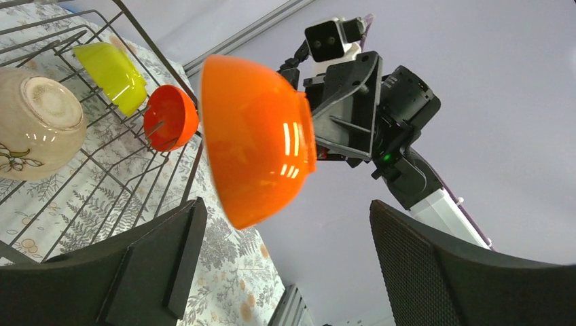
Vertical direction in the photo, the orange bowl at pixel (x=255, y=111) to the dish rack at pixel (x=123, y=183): down.
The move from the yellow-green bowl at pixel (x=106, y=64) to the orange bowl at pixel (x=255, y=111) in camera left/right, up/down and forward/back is 22.7 centimeters to the right, 10.8 centimeters down and 23.4 centimeters back.
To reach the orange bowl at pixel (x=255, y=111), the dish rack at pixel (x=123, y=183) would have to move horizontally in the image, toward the right.
